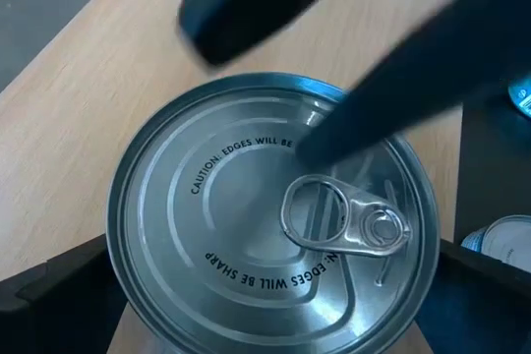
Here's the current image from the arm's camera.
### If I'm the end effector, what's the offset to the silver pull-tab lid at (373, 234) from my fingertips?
Expressed in the hand's own frame, the displacement to the silver pull-tab lid at (373, 234) is 0.023 m right, 0.017 m up and 0.030 m back.

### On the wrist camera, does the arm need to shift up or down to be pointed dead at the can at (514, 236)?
In my own camera frame, to point at the can at (514, 236) I have to go down.

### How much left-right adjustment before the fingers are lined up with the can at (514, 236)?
The horizontal offset in the image from the tool tip to the can at (514, 236) is 0.193 m right.

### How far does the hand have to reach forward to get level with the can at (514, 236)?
To be level with the can at (514, 236), the gripper must still advance 0.105 m.

